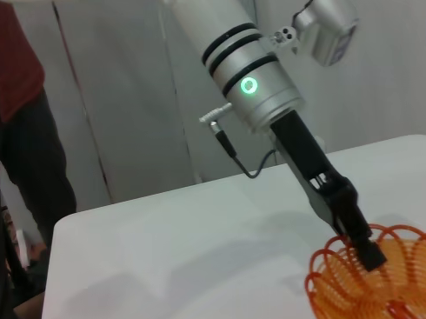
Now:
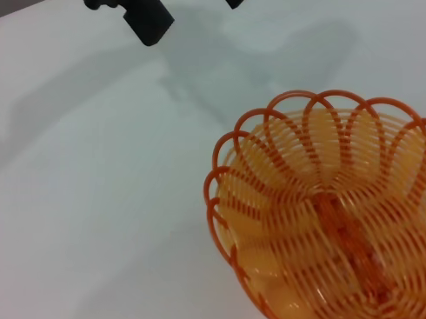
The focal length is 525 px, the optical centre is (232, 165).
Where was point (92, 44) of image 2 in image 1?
[220, 226]
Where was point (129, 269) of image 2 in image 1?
out of view
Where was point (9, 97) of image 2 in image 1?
[153, 259]
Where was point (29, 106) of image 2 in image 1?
[169, 269]
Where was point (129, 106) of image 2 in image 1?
[249, 281]
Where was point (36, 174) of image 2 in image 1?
out of view
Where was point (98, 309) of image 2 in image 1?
out of view
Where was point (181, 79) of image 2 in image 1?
[293, 266]
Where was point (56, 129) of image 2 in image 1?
[190, 291]
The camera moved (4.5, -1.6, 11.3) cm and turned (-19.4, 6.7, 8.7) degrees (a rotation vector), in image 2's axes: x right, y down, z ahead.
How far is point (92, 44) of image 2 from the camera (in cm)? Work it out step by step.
Same point in image 1: (220, 226)
Lens distortion: small
Without the rotation = (220, 226) rotated by (19.4, -6.7, -8.7) degrees = (153, 52)
Disparity in x = 153 - 92 = 61 px
Pixels from centre = 153 - 232 = -79 px
Depth = (focal length * move right - pixels from centre * move ahead) / disparity = (525 * 4.5 - (-79) * 11.3) / 61 = (2362.5 - (-892.7)) / 61 = 3255.2 / 61 = 53.4 cm
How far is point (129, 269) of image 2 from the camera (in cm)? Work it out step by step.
Same point in image 1: out of view, so can't triangulate
Estimated depth: about 32.7 cm
